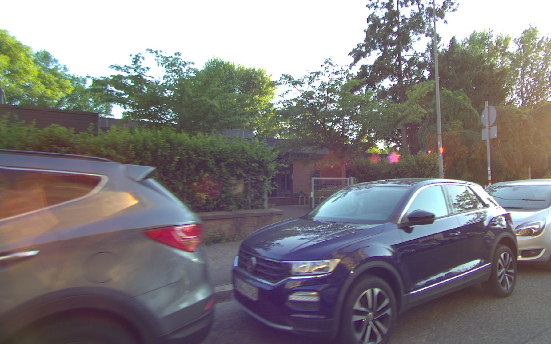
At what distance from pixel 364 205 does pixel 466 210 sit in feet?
4.61

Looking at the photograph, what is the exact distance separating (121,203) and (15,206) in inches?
21.0

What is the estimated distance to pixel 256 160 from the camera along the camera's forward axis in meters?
8.26

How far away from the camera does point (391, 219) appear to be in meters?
3.03

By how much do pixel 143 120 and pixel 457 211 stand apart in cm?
899

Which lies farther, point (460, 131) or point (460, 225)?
point (460, 131)

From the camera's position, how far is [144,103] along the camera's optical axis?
1008cm

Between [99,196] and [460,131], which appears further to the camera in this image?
[460,131]

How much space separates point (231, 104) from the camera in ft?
40.5

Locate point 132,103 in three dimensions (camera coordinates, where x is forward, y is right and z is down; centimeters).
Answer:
(931, -432, -198)

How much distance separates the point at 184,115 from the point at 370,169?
8.55 m

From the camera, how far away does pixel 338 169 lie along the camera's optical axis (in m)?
16.3

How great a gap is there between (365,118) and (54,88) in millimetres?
32405

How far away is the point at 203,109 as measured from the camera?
9755mm

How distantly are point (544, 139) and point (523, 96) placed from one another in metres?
21.1

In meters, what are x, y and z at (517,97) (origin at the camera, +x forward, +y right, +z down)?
(32.84, 26.88, -7.95)

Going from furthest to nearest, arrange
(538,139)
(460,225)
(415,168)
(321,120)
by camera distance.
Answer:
1. (538,139)
2. (321,120)
3. (415,168)
4. (460,225)

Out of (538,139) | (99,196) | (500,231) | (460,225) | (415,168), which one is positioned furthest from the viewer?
(538,139)

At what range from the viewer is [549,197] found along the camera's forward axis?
555 cm

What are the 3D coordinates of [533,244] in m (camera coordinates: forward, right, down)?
(4.89, 4.29, 1.15)

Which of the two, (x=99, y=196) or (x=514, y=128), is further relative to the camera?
(x=514, y=128)

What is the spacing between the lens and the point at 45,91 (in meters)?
27.5

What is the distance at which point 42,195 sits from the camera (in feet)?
9.55
